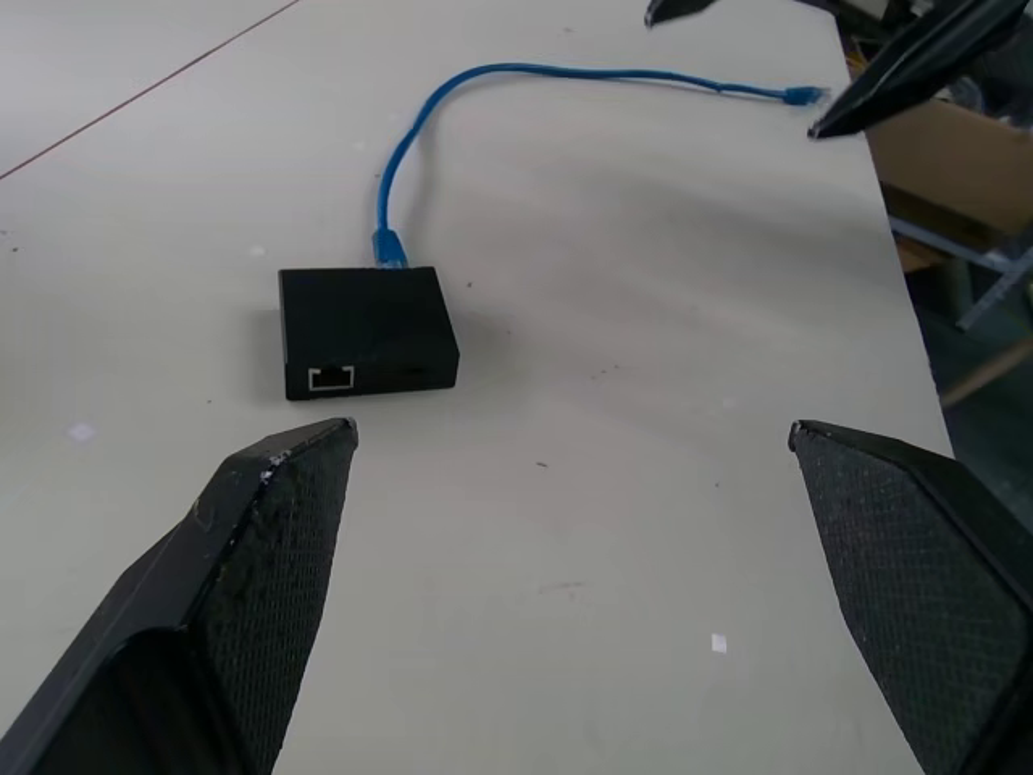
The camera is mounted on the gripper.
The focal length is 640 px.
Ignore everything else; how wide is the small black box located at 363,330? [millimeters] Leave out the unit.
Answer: 53
